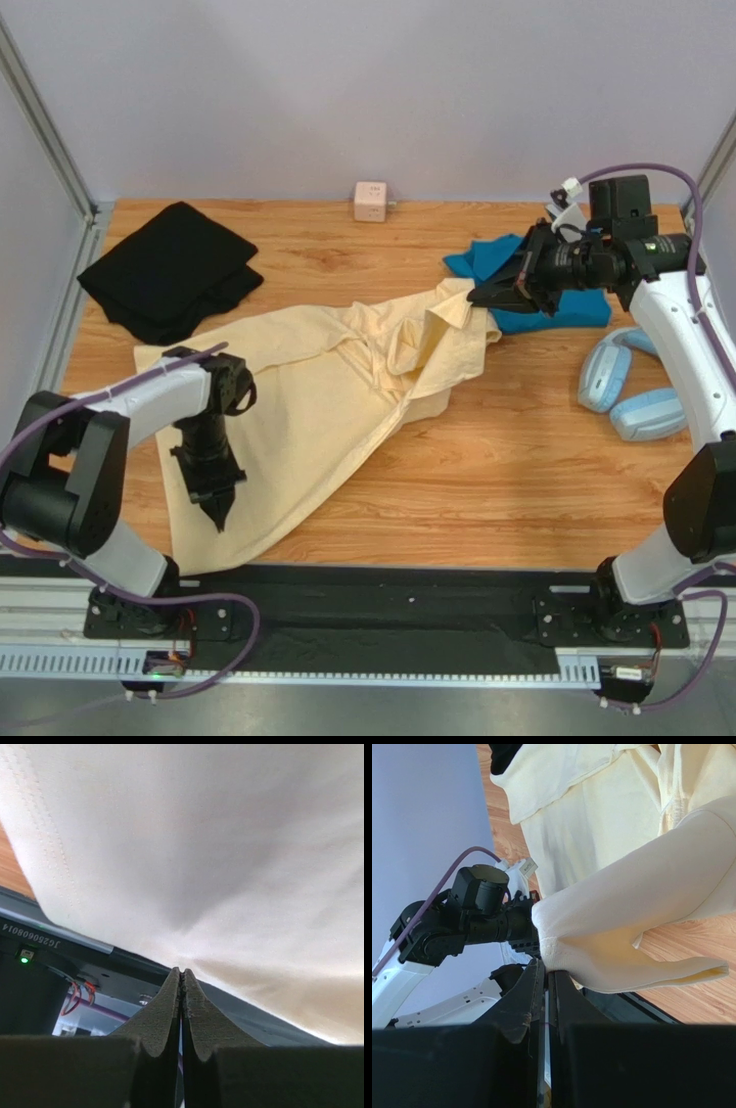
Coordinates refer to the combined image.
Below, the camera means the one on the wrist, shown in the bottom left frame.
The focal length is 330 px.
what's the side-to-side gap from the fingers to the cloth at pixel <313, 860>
40 mm to the right
